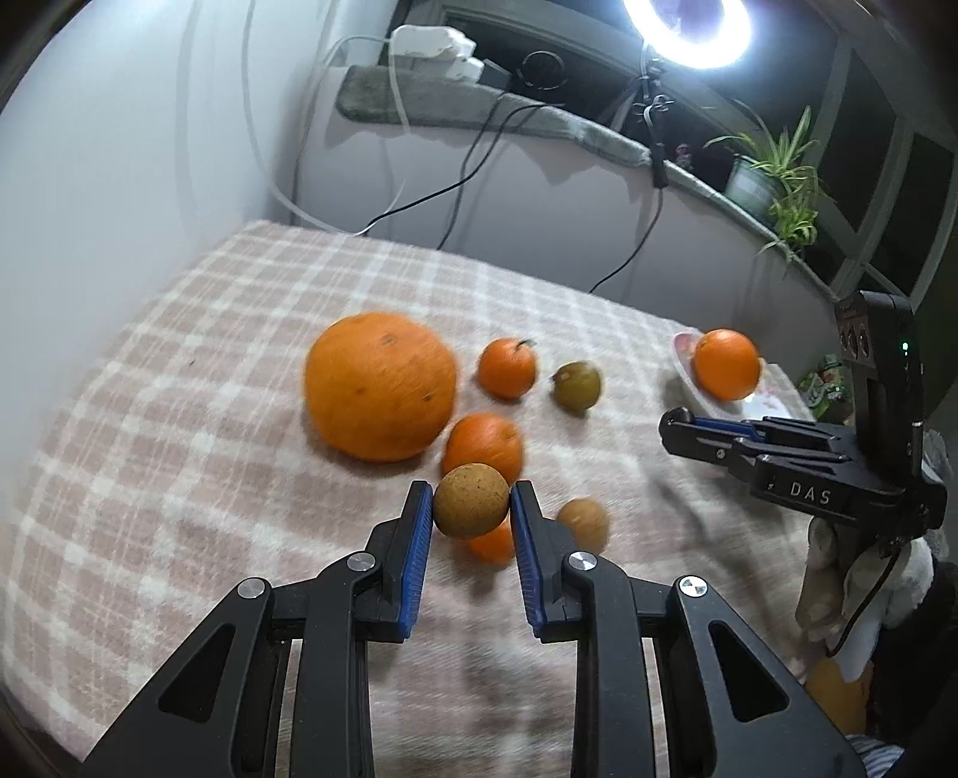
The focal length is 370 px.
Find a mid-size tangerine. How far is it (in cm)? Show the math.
Position in the image: (482, 446)
Opposite edges: (446, 441), (524, 451)
Apparent size = √((524 - 446)² + (451 - 441)²) = 79 px
True size ≈ 3.5 cm
Distance from the camera = focal length × true size / apparent size = 370 × 3.5 / 79 = 16.4 cm
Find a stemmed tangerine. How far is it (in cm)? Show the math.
Position in the image: (506, 368)
Opposite edges: (502, 401), (513, 337)
Apparent size = √((513 - 502)² + (401 - 337)²) = 65 px
True size ≈ 3.9 cm
Distance from the camera = focal length × true size / apparent size = 370 × 3.9 / 65 = 22.2 cm
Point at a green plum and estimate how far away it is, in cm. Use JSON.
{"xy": [575, 386], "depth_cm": 22.3}
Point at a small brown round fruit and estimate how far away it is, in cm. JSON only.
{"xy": [470, 500], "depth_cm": 11.1}
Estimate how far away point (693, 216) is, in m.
0.455
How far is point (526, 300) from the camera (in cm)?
33.5
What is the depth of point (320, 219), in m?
0.472
